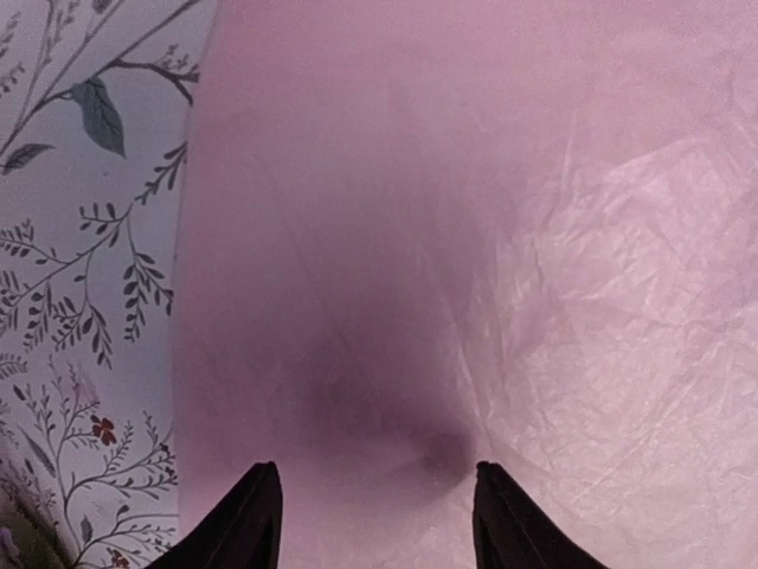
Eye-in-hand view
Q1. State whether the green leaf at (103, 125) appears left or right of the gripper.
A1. Left

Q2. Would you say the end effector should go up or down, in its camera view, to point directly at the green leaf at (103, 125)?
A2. Up

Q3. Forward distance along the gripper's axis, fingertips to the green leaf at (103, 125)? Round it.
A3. 5 centimetres

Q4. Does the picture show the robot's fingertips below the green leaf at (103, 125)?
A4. Yes

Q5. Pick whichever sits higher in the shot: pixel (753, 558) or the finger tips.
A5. The finger tips

